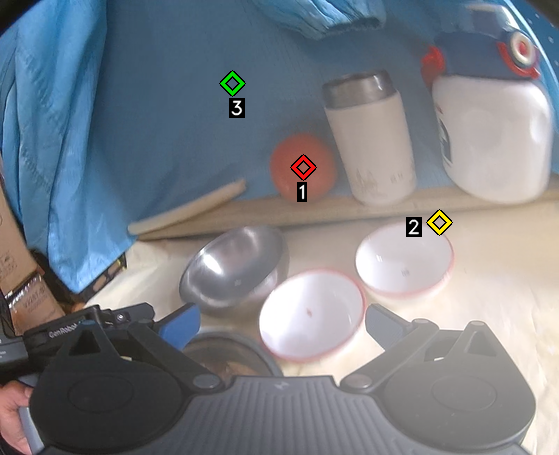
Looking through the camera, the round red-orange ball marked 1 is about 235 mm away.
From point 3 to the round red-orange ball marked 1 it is 131 mm.
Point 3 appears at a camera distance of 244 mm.
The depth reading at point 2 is 217 mm.
